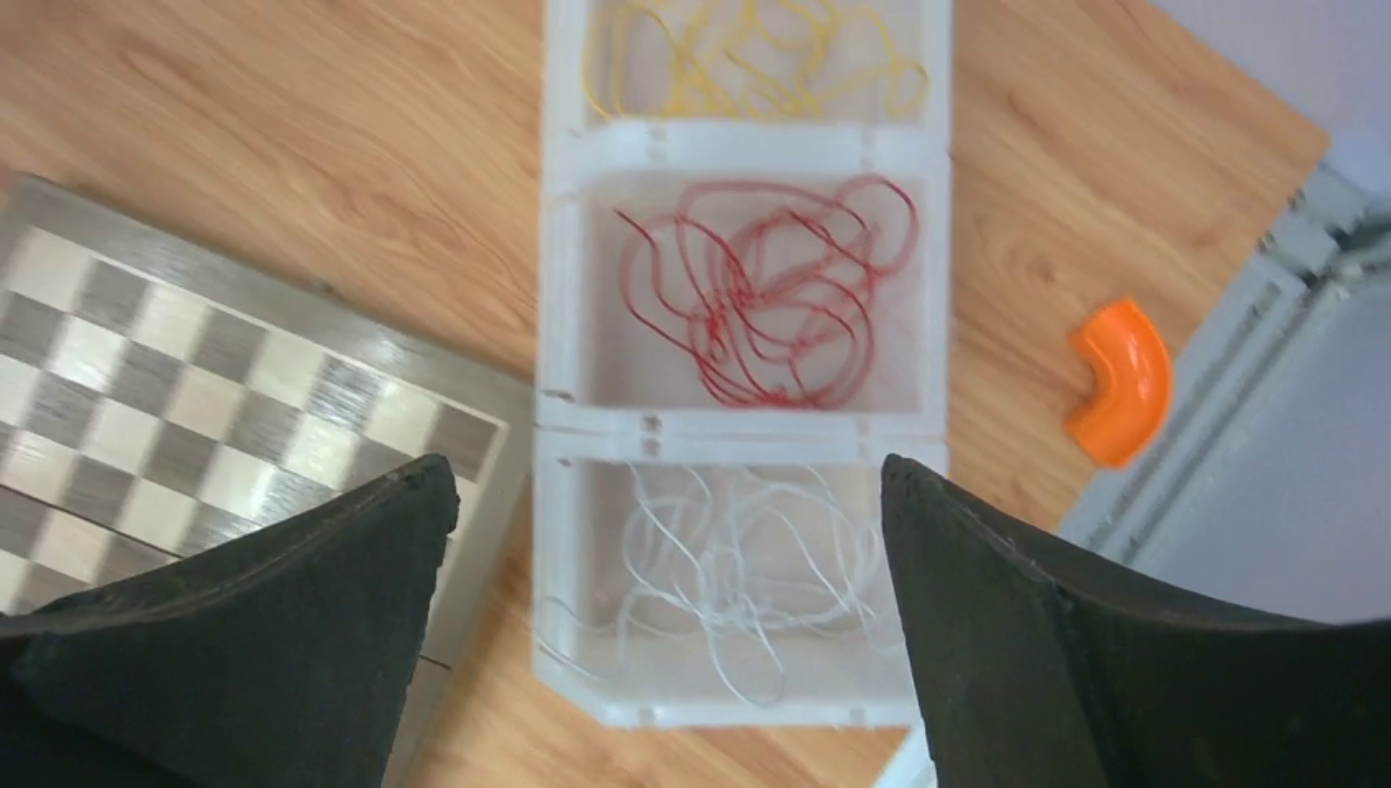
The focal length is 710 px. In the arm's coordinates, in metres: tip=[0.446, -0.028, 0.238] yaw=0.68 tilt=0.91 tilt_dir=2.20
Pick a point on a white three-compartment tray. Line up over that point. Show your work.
White three-compartment tray: pixel (640, 434)
Spot straight below the gripper: (655, 446)
Offset right in the picture ≈ -0.006 m
Offset up in the picture ≈ 0.005 m
Picture right, in the arm's axes = (cos(yaw), sin(yaw)) = (cos(0.68), sin(0.68)) = (0.778, 0.629)
Picture up, in the arm's axes = (-sin(yaw), cos(yaw)) = (-0.629, 0.778)
Move = offset right × picture right + offset up × picture up = -0.006 × (0.778, 0.629) + 0.005 × (-0.629, 0.778) = (-0.008, 0.000) m
Target = tip + move = (0.446, -0.028) + (-0.008, 0.000) = (0.438, -0.028) m
Length of the move = √((-0.008)² + 0.000²) = 0.008 m
Lined up before the move (within 0.02 m)? 0.008 < 0.02, so yes
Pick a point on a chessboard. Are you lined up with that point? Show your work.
Chessboard: pixel (215, 398)
Spot straight below the gripper: (655, 446)
Offset right in the picture ≈ -0.214 m
Offset up in the picture ≈ 0.022 m
Picture right, in the arm's axes = (cos(yaw), sin(yaw)) = (cos(0.68), sin(0.68)) = (0.778, 0.629)
Picture up, in the arm's axes = (-sin(yaw), cos(yaw)) = (-0.629, 0.778)
Move = offset right × picture right + offset up × picture up = -0.214 × (0.778, 0.629) + 0.022 × (-0.629, 0.778) = (-0.180, -0.117) m
Target = tip + move = (0.446, -0.028) + (-0.180, -0.117) = (0.266, -0.145) m
Length of the move = √((-0.180)² + (-0.117)²) = 0.215 m
Lined up (within 0.02 m)? 0.215 ≥ 0.02, so no
